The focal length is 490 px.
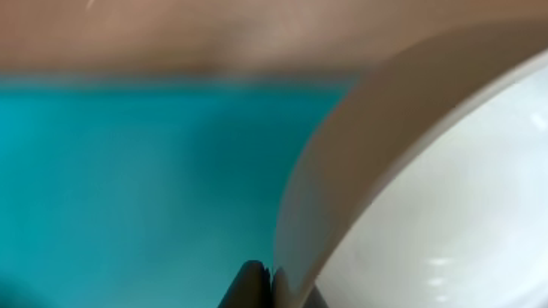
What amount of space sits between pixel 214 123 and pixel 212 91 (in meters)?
0.018

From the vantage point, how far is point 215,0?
0.269 meters

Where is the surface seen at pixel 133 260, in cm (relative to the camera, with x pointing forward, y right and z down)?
(28.7, -8.2, 6.1)

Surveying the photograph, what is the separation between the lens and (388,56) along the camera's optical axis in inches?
11.27

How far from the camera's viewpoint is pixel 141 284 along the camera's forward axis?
0.290 meters

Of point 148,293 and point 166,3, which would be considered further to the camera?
point 148,293

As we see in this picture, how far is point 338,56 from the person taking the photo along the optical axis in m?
0.283

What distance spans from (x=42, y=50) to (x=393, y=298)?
0.738ft

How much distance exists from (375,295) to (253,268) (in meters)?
0.061

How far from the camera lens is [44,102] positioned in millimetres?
265

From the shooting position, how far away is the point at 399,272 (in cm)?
13.9

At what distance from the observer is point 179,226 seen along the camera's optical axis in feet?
0.942

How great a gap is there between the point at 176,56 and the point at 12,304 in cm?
17.0

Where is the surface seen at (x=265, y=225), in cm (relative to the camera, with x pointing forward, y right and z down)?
(29.2, -0.5, 4.1)

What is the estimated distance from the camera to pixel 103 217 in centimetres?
28.1

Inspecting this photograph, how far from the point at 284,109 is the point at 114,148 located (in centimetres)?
10.0

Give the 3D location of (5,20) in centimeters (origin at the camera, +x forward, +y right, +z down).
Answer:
(25.8, -14.7, -7.3)

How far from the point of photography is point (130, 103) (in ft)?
0.890

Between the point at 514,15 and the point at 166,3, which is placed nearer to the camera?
the point at 166,3

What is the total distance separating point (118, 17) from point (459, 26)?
7.90 inches
